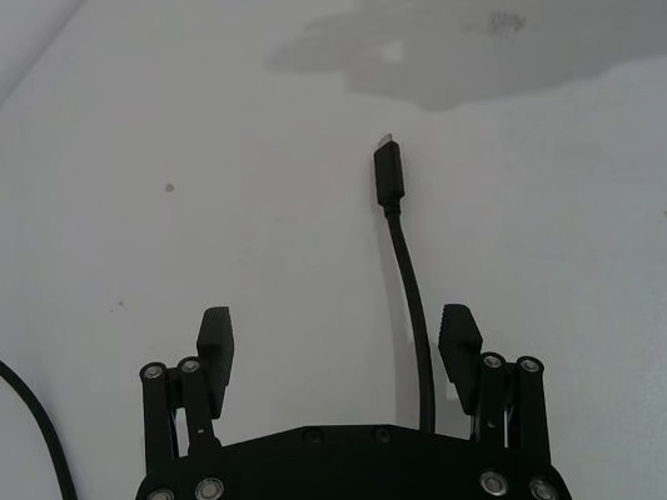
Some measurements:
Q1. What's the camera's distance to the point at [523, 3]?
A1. 263 mm

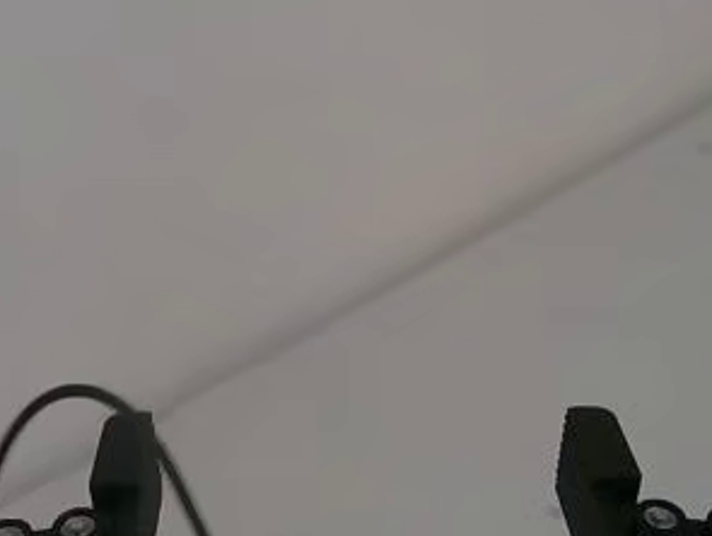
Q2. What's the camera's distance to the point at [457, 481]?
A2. 359 mm

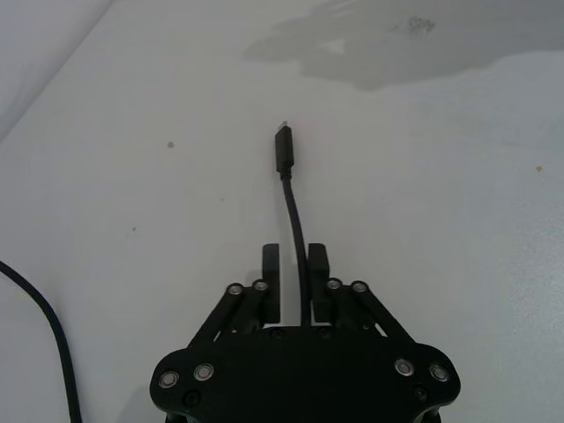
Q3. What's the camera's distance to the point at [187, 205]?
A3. 208 mm

